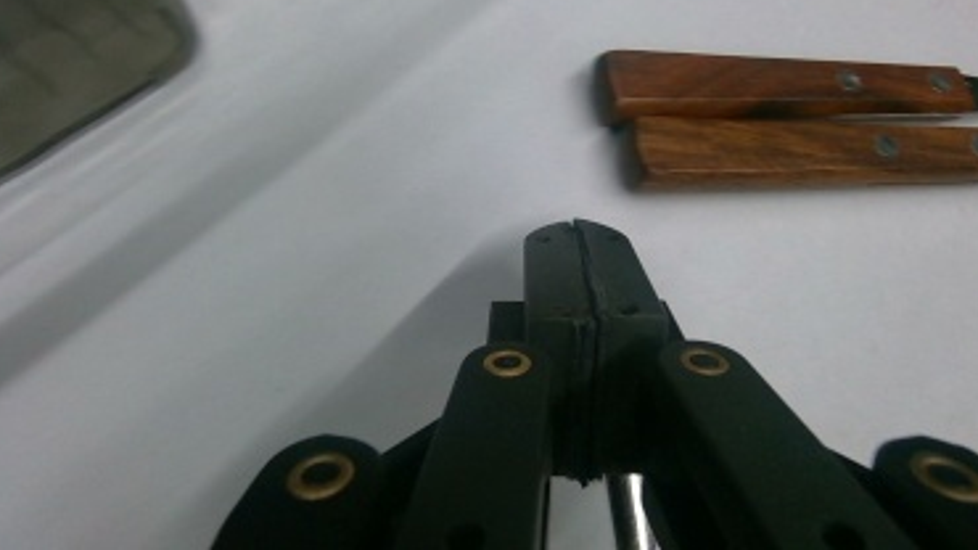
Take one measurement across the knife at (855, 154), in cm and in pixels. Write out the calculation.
Actual size ≈ 1.4 cm
Edge pixels: (855, 125), (855, 183)
Size in pixels = 183 - 125 = 58 px
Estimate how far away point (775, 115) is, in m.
0.13
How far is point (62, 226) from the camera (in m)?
0.10
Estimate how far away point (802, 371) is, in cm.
11.9
